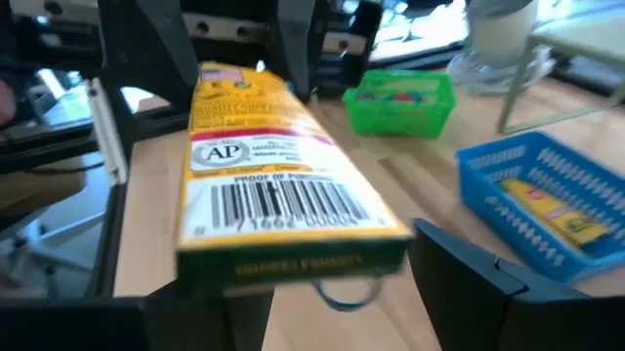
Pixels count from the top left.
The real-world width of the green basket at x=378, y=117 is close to 149 mm.
